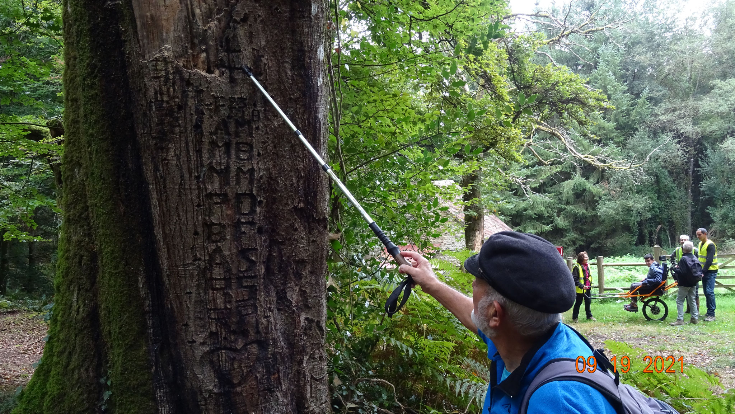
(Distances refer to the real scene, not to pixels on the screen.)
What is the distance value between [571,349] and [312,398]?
129 cm

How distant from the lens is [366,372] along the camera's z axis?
347 centimetres

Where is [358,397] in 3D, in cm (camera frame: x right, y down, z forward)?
(-6, 135, 314)

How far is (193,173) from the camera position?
1976 millimetres

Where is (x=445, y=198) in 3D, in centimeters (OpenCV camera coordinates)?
(109, -12, 620)

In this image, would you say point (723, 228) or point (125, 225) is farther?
point (723, 228)

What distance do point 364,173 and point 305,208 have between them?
8.09 feet

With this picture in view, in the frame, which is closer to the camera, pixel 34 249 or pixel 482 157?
pixel 482 157

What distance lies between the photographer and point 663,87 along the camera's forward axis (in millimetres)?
39906

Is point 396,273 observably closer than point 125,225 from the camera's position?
No

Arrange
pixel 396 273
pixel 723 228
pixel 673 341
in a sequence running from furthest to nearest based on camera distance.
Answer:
pixel 723 228 → pixel 673 341 → pixel 396 273

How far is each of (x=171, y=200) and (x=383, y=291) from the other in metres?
2.76

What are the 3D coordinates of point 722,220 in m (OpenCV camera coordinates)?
(28.49, 1.05, 35.56)

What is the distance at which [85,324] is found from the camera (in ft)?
7.74

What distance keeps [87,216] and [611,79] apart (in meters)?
44.4

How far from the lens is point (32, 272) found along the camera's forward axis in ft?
55.1

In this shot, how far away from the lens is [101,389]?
227cm

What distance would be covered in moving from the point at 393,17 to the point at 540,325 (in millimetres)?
3908

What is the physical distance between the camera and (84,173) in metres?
2.44

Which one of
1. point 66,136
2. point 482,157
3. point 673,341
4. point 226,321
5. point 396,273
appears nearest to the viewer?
point 226,321

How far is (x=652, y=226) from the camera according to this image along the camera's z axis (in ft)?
127

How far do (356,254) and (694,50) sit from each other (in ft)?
151

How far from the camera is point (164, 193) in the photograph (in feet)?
6.57
